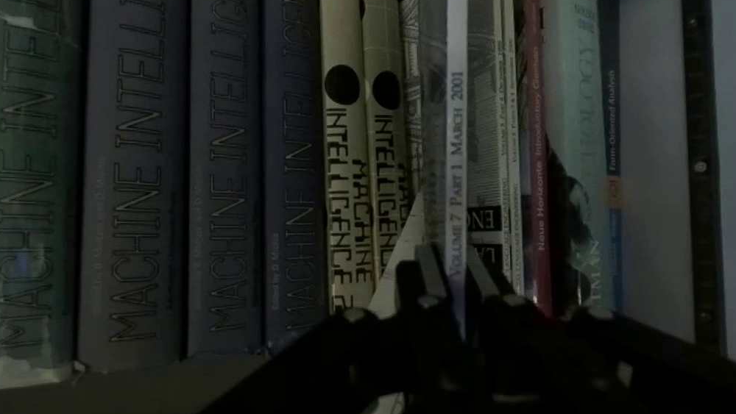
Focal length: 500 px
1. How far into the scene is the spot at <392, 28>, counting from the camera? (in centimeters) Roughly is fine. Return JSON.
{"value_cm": 31}
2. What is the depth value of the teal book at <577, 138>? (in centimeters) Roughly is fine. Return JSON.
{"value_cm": 30}
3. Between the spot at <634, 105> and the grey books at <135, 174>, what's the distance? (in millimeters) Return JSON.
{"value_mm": 345}
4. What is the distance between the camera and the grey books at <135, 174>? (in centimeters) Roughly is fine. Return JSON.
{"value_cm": 21}
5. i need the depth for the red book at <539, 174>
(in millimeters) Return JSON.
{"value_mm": 298}
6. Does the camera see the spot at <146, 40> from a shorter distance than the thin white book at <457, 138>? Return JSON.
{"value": false}
